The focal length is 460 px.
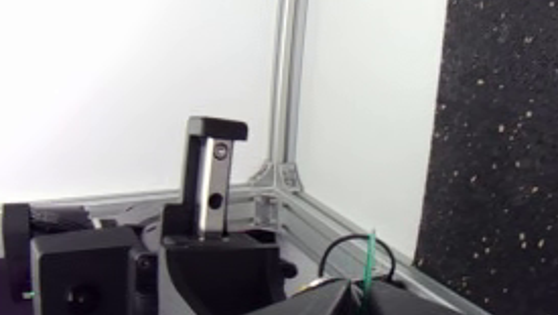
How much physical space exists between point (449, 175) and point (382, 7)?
0.827 feet

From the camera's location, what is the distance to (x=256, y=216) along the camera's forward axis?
2.725 feet

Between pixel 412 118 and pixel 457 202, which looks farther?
pixel 412 118

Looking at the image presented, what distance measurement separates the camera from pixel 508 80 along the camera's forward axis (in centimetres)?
39.4

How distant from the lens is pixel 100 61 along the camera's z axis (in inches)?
27.11

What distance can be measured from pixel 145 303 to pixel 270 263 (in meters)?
0.06

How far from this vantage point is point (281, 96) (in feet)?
2.66

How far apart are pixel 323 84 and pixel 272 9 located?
17.7 cm

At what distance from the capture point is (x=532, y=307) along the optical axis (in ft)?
1.23

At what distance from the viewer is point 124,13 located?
685mm

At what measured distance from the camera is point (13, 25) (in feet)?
2.00

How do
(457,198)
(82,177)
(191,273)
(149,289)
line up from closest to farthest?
1. (191,273)
2. (149,289)
3. (457,198)
4. (82,177)

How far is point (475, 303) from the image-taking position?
444 mm

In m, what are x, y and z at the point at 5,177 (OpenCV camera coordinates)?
(-0.451, 0.029, 0.657)

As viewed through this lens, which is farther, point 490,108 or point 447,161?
point 447,161

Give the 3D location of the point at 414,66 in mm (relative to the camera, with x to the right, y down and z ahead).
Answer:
(161, -112, 532)

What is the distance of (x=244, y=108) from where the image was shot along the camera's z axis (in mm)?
817

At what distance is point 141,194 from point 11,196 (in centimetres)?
22.9

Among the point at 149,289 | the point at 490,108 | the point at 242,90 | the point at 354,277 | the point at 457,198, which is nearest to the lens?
the point at 149,289

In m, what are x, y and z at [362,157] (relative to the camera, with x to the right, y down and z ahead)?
(0.118, 0.000, 0.648)

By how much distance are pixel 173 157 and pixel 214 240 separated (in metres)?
0.62

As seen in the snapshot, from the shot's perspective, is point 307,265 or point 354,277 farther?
point 307,265

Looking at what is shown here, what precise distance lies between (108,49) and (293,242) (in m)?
0.44
